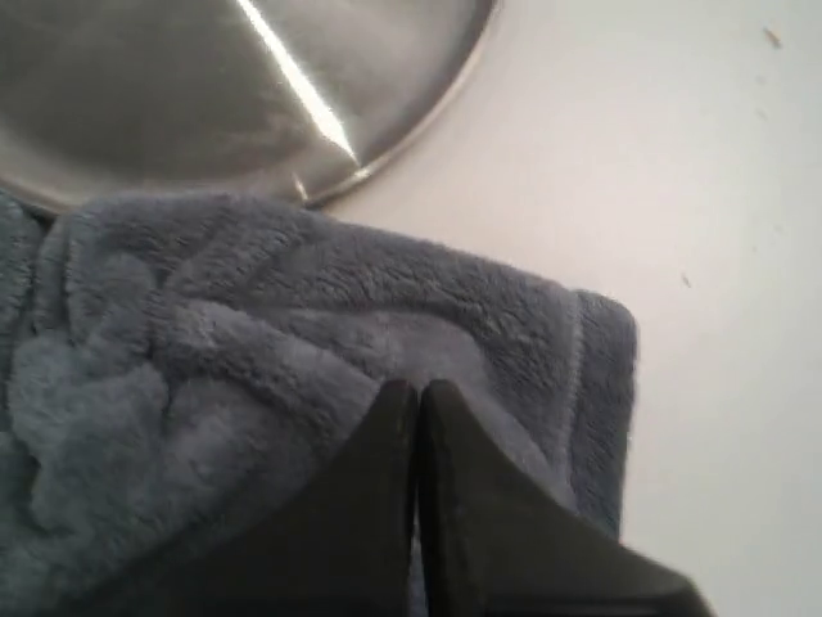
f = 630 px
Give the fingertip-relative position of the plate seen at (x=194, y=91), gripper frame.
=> Left by 8cm, up by 6cm, forward by 15cm.
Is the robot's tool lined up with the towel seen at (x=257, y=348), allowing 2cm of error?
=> No.
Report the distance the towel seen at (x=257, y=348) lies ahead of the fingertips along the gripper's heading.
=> 6cm.
